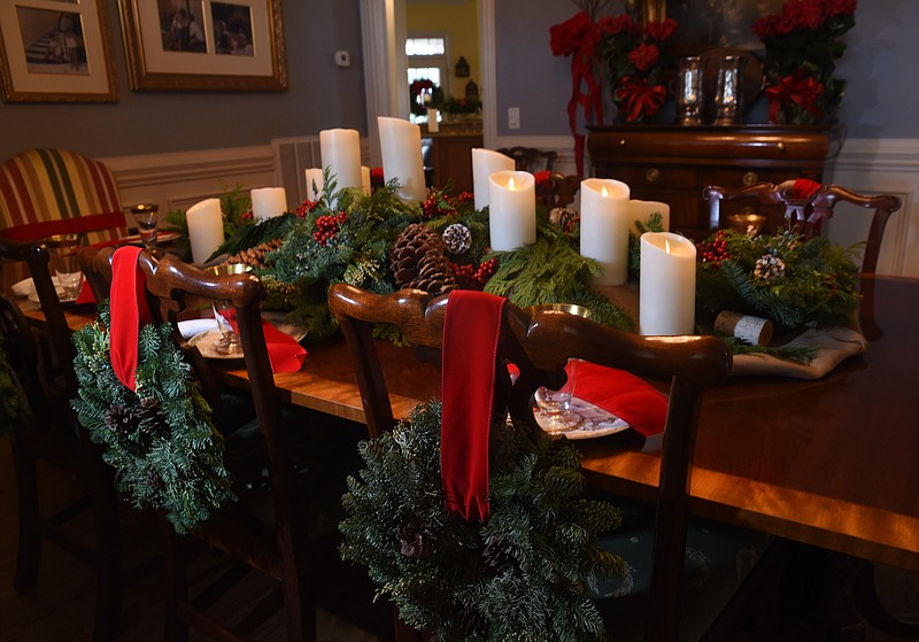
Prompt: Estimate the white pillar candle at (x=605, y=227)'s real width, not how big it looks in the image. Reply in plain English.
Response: 0.07 m wide.

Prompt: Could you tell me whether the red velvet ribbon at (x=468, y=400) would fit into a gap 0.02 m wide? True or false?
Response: False.

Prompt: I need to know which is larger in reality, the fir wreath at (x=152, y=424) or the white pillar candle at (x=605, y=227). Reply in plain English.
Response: Probably the fir wreath.

